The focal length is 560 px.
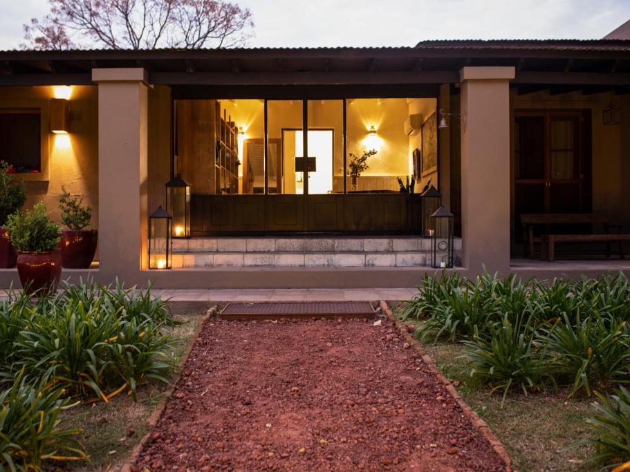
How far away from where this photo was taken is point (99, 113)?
26.3ft

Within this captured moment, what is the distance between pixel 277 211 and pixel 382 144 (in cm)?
240

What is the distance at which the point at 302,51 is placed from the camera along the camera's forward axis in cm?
780

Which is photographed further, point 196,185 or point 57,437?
point 196,185

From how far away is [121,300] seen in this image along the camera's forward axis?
501 centimetres

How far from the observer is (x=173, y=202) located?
9.40 m

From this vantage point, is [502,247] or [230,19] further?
[230,19]

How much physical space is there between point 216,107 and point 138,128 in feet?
9.23

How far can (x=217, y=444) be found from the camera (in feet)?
10.0

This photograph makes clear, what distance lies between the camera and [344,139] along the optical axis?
34.9ft

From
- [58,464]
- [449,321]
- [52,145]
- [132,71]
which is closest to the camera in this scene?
[58,464]

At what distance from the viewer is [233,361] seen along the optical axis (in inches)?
181

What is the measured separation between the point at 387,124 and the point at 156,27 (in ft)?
39.3

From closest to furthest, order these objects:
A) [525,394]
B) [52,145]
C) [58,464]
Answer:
[58,464]
[525,394]
[52,145]

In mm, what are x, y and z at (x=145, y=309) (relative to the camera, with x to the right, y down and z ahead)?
(-1536, 671, 5043)

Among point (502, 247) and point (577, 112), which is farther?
point (577, 112)

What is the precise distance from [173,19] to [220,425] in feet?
60.7

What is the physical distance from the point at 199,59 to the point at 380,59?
2.62m

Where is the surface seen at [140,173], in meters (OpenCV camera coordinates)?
(-2.51, -0.90, 8.01)

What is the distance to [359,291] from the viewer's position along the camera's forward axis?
7688 mm

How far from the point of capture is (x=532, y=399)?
3.64 meters

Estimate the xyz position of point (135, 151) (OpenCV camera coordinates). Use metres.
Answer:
(-2.58, -1.21, 7.97)

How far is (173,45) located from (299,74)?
41.6ft
